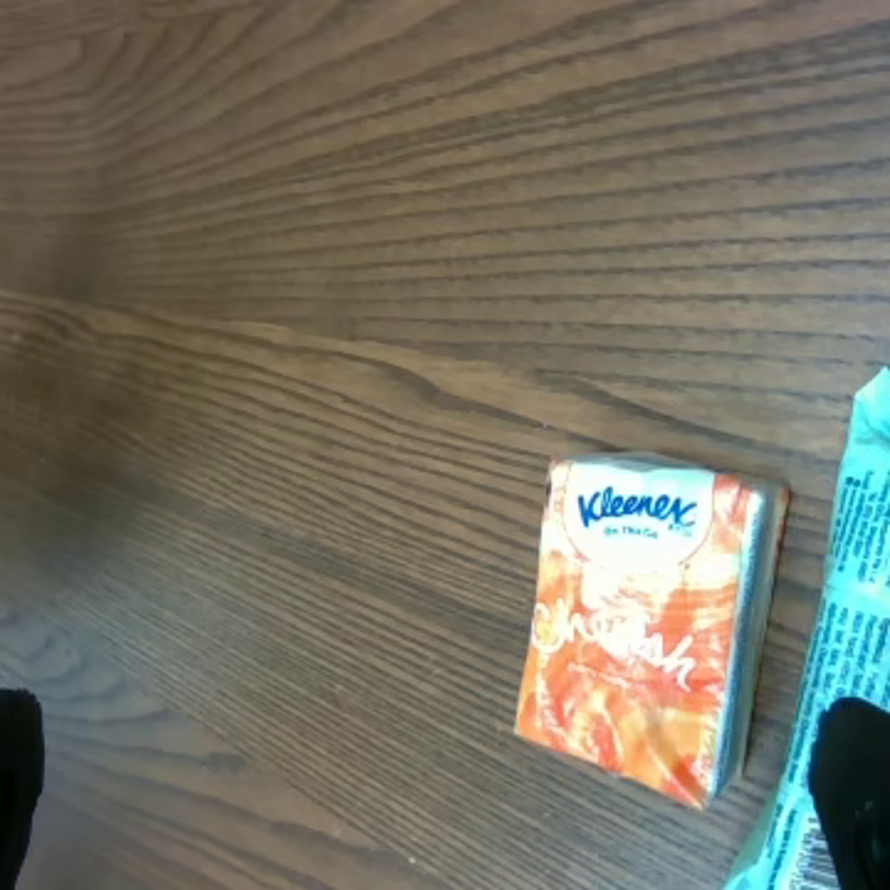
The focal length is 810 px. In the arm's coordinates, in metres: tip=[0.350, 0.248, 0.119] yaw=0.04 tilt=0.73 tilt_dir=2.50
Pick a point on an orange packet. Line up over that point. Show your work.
Orange packet: pixel (663, 527)
Spot straight below the gripper: (692, 603)
Offset right in the image ≈ -0.006 m
Offset up in the image ≈ 0.016 m
Image right, in the arm's axes = (cos(yaw), sin(yaw)) = (cos(0.04), sin(0.04)) = (0.999, 0.040)
Image up, in the arm's axes = (-sin(yaw), cos(yaw)) = (-0.040, 0.999)
Move = offset right * image right + offset up * image up = -0.006 * (0.999, 0.040) + 0.016 * (-0.040, 0.999) = (-0.007, 0.016) m
Goal = tip + move = (0.350, 0.248) + (-0.007, 0.016) = (0.343, 0.264) m
Length of the move = sqrt((-0.007)^2 + 0.016^2) = 0.017 m
Lined up to begin with (within 0.02 m)? 0.017 < 0.02, so yes
